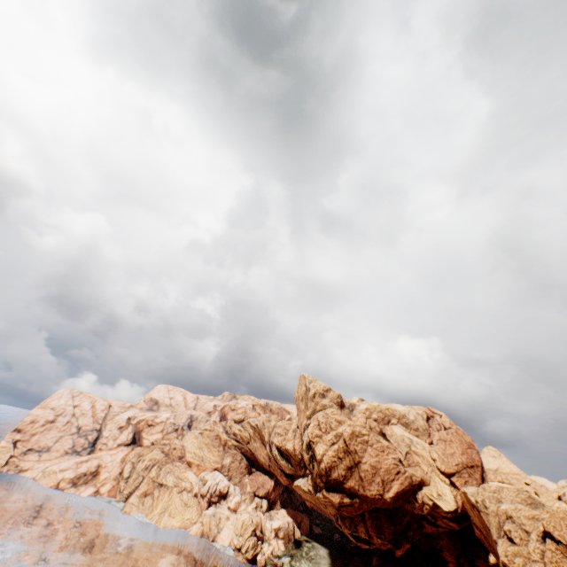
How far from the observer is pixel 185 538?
73500mm

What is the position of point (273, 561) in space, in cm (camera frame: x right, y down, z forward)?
(-249, 6784, 6925)

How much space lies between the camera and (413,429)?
73.4 metres

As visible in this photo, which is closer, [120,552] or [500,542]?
[500,542]

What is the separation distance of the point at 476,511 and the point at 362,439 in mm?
22505

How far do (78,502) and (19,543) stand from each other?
31.4m

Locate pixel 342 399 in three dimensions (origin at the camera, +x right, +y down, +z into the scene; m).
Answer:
(15.60, 30.61, 75.06)

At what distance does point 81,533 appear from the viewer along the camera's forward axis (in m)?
62.2

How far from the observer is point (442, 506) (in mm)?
58375

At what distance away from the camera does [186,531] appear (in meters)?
78.3

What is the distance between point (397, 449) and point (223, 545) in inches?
2052

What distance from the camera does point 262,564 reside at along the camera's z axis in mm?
67625

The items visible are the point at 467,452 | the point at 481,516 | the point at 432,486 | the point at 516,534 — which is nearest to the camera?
the point at 516,534

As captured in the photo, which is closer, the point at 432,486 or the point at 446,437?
the point at 432,486

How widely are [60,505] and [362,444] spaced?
80788 mm

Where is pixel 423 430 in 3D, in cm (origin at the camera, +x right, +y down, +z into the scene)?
(3792, 3960, 7656)

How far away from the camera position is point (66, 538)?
5881 centimetres

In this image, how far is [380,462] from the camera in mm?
58344

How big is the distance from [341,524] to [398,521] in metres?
12.5

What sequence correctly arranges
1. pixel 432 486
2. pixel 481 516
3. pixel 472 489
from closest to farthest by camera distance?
pixel 481 516, pixel 472 489, pixel 432 486

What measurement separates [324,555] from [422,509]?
3425cm

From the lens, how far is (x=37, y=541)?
2158 inches

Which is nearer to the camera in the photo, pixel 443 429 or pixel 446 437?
pixel 446 437
